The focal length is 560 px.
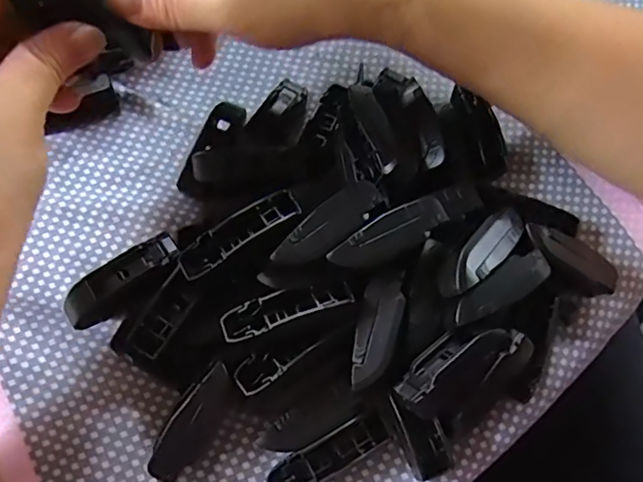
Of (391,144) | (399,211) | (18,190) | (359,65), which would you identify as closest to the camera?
(18,190)

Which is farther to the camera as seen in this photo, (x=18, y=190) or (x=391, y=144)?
(x=391, y=144)

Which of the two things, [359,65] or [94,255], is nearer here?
[94,255]

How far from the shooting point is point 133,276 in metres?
0.24

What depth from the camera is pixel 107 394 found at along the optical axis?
0.25 meters

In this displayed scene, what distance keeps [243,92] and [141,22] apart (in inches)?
3.69

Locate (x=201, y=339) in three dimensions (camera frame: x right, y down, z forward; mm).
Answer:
(-53, 43, 241)

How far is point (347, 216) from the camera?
0.24 m

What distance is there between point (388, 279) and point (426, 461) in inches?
3.09

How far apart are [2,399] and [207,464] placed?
0.314 ft

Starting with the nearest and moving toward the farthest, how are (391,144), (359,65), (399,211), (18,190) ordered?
1. (18,190)
2. (399,211)
3. (391,144)
4. (359,65)

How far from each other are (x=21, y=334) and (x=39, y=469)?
0.06 m

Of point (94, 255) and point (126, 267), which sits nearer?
point (126, 267)

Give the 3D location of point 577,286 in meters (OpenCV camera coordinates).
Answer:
(0.123, 0.022, 0.272)

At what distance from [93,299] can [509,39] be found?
0.682 feet

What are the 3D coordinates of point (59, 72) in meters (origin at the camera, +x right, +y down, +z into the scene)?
(-0.102, -0.066, 0.212)

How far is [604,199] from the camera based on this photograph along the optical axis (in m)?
0.30

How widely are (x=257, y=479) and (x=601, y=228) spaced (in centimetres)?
21.5

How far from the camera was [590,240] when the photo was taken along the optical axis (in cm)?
29.5

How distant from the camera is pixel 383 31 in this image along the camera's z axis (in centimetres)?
22.5

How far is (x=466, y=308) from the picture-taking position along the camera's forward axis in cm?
24.0

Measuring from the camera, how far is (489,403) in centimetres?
25.3

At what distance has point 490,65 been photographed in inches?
9.74
